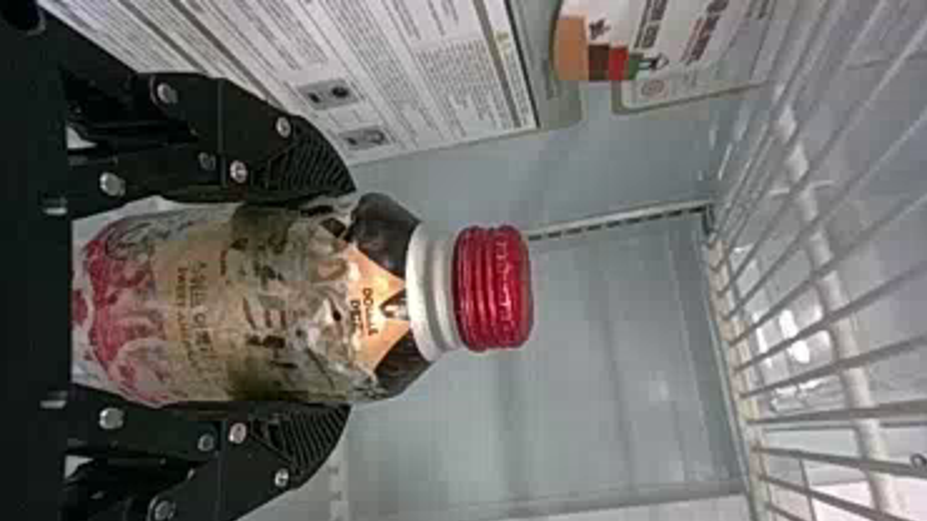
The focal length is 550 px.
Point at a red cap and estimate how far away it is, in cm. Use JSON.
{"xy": [489, 261], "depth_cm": 13.6}
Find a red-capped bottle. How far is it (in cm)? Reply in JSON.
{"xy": [246, 304], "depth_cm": 13.9}
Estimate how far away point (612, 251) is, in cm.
40.6
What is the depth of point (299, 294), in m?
0.136
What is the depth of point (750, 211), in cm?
27.0
